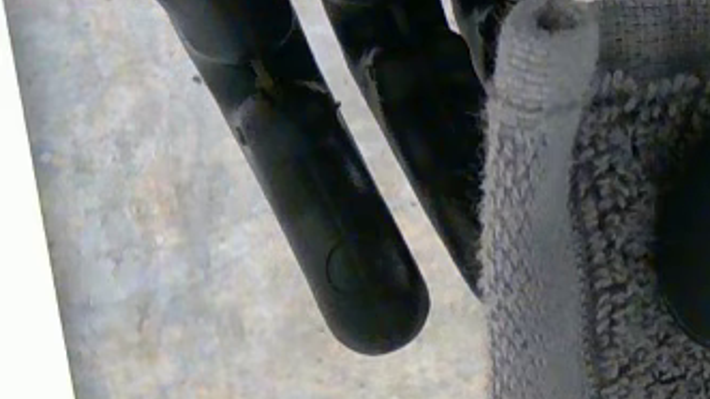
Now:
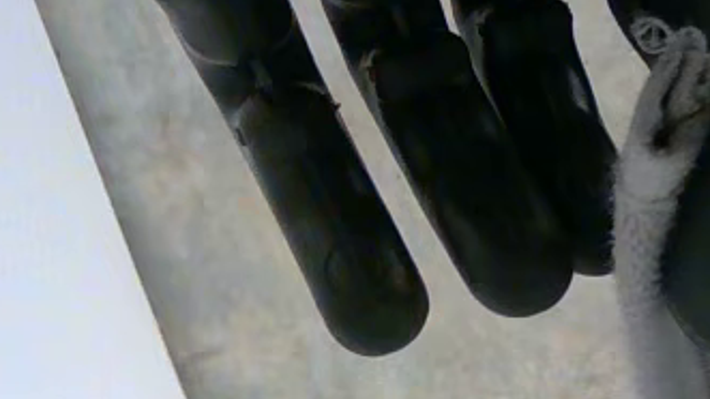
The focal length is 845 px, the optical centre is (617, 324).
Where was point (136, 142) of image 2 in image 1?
[110, 331]
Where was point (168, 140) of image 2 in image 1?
[142, 332]
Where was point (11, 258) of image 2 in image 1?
out of view
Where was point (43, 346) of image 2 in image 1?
out of view
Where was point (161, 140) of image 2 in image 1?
[136, 331]
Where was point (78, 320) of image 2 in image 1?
out of view
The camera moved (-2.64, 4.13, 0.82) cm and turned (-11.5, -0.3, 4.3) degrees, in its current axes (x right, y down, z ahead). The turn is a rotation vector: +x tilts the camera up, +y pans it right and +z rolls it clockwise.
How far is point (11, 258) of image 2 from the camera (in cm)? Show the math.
In image 1: out of view, so can't triangulate
Depth by eye ≈ 46.2 cm
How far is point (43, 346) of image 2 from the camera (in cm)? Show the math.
In image 1: out of view, so can't triangulate
Depth by eye ≈ 46.6 cm
